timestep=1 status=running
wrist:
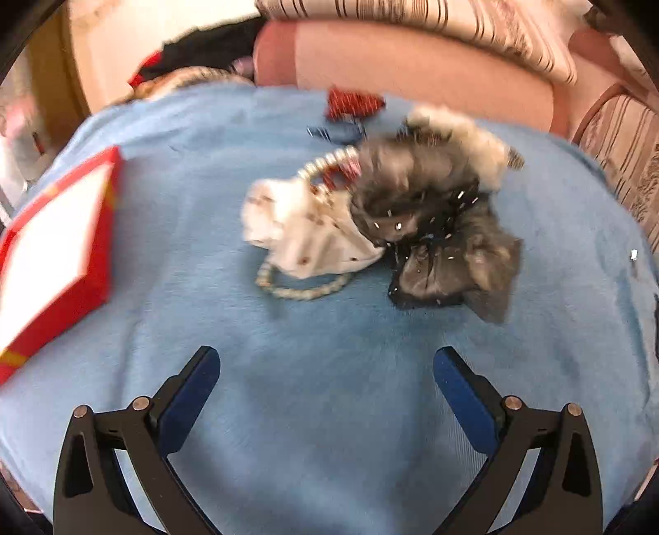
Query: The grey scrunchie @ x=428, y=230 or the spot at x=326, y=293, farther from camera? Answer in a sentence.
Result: That would be the spot at x=326, y=293.
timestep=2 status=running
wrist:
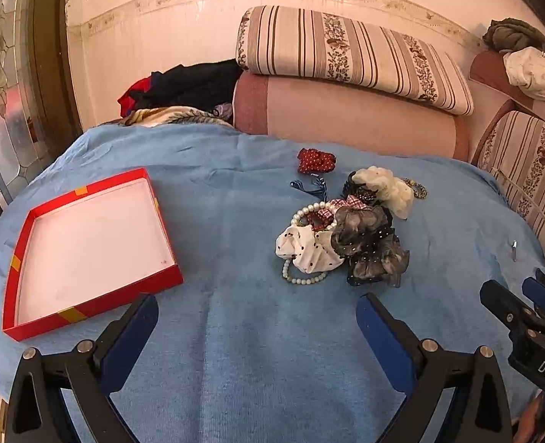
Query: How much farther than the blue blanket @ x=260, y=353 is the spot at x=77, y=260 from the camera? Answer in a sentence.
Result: It's 0.041 meters farther away.
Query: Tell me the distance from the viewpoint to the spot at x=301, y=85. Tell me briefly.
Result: 0.568 meters.
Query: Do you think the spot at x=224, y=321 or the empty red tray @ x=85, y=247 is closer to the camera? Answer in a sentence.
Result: It's the spot at x=224, y=321.
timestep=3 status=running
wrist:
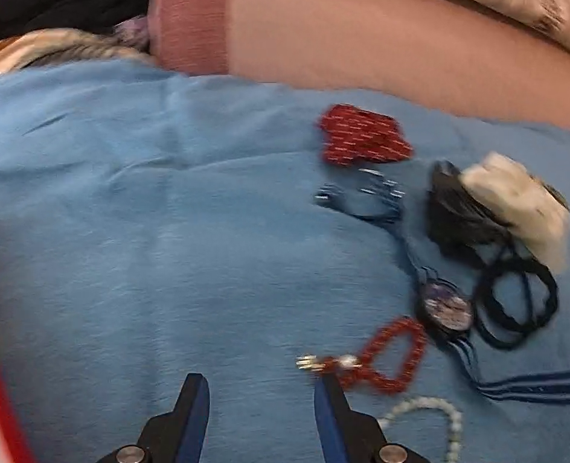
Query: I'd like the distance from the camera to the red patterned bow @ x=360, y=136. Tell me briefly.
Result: Close to 0.276 meters.
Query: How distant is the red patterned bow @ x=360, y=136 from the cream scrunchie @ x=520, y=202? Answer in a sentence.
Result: I'd say 0.128 meters.
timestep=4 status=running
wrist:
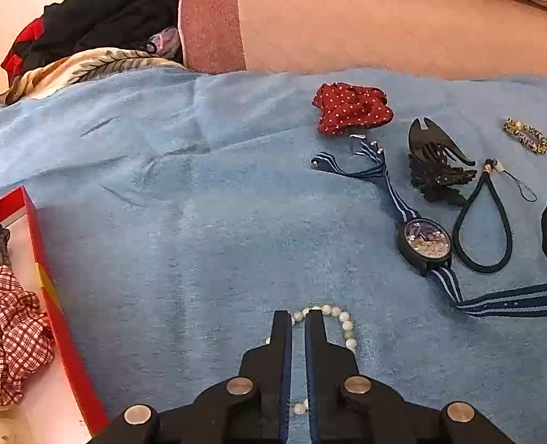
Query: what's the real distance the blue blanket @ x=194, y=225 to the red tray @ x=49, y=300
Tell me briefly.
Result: Around 0.115 meters.
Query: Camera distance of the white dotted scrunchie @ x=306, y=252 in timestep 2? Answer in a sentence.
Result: I'd estimate 0.245 meters.
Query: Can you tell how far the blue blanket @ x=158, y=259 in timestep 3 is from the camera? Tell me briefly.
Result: About 0.200 meters from the camera.
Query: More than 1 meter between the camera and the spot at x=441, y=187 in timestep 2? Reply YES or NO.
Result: NO.
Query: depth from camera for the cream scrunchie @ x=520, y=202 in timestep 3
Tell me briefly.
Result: Maybe 0.215 meters.
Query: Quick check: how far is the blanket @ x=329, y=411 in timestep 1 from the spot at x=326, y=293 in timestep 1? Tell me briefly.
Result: ~0.068 meters
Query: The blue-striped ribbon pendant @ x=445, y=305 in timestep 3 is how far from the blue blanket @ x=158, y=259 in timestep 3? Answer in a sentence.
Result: My estimate is 0.170 meters.
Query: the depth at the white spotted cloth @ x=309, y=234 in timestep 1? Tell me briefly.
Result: Close to 0.127 meters.
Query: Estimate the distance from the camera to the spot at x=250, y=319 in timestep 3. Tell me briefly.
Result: Roughly 0.182 meters.
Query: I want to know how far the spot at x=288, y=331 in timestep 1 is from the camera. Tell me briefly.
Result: Roughly 0.135 meters from the viewpoint.
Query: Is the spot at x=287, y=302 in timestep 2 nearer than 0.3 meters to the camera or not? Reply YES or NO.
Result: YES.
